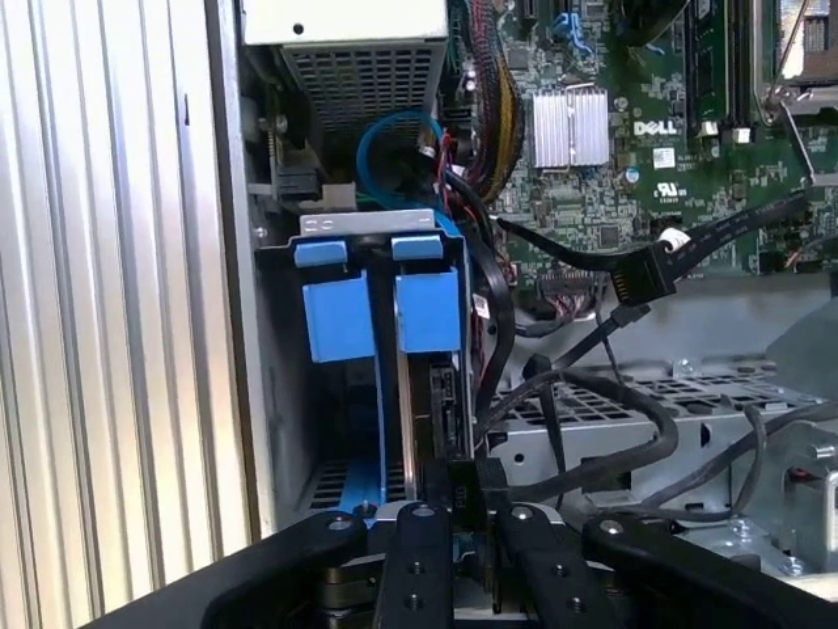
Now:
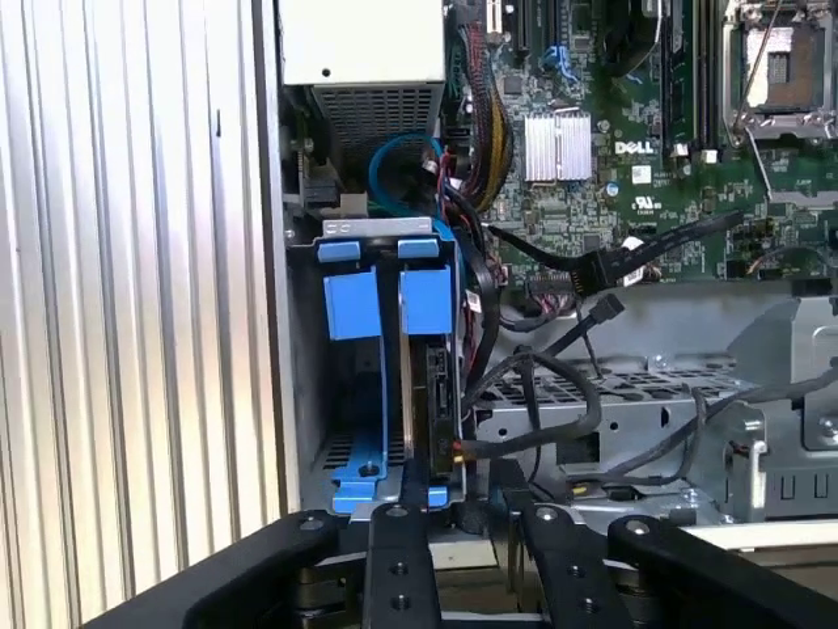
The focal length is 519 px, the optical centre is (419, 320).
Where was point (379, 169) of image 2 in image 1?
[368, 155]
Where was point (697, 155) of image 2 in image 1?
[727, 134]
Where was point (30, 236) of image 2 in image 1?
out of view
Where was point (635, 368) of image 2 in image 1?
[659, 375]
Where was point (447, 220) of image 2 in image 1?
[450, 213]
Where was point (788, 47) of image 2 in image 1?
[826, 11]
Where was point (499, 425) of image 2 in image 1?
[515, 450]
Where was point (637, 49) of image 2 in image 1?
[662, 12]
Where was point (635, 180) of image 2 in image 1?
[657, 164]
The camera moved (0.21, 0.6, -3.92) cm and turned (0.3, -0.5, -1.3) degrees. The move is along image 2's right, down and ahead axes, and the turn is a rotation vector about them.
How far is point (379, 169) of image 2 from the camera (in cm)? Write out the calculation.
Same point in image 1: (368, 155)
Lens distortion: small
Corrected for the turn = (368, 155) rotated by (-0.3, 0.5, 1.3) degrees = (376, 157)
Parallax in y = 157 − 169 = -12 px
Pixels from centre = 157 − 320 = -163 px
Depth = (focal length × move down − pixels from centre × move ahead) / parallax = (519 × 0.6 − (-163) × (-3.92)) / (-12) = (311.4 − 638.96) / (-12) = -327.56 / (-12) = 27.3 cm
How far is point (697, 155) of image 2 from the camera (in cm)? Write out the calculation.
Same point in image 1: (727, 134)
Lens distortion: small
Corrected for the turn = (727, 134) rotated by (-0.3, 0.5, 1.3) degrees = (737, 143)
Parallax in x = 737 − 697 = 40 px
Pixels from centre = 737 − 419 = 318 px
Depth = (focal length × move right − pixels from centre × move ahead) / parallax = (519 × 0.21 − 318 × (-3.92)) / 40 = (108.99 − (-1246.56)) / 40 = 1355.55 / 40 = 33.9 cm
